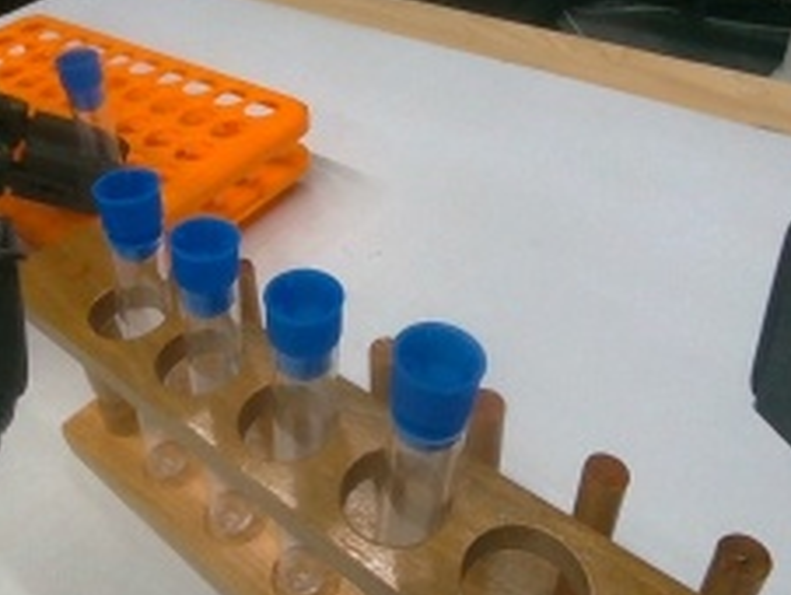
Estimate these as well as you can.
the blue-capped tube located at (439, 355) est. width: 1.3 centimetres
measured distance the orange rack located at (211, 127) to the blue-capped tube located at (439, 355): 24.3 centimetres
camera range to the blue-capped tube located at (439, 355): 13.6 centimetres
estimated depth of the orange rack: 36.0 centimetres
